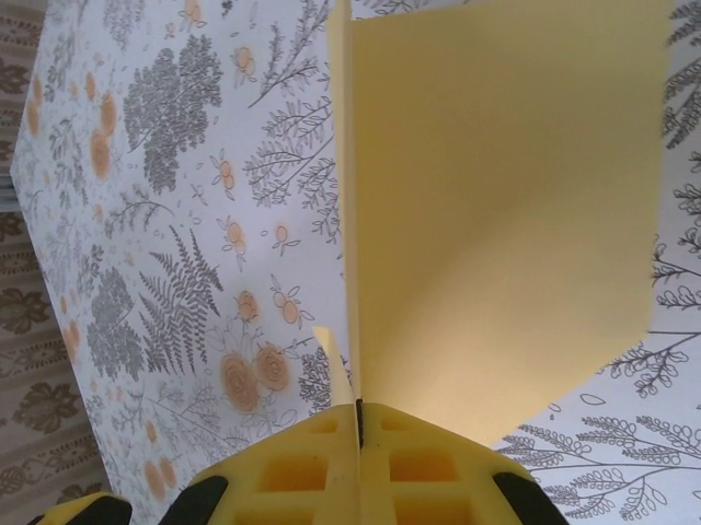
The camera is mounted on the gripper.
Given the surface at 22,290 and the paper at 504,197, the farther one from the lens is the surface at 22,290.
Looking through the camera, the surface at 615,26 is about 11.7cm away.
Seen from the camera, the surface at 299,138 lies further off than the surface at 539,139 by about 7.3cm.
The camera is separated from the surface at 558,298 by 13.7cm.
The z-distance from the camera to the surface at 413,199 is 15.9cm.
Measured point to point, the paper at 504,197 and the surface at 22,290 are 69.5cm apart.
The z-distance from the camera to the surface at 276,205 is 22.4cm.
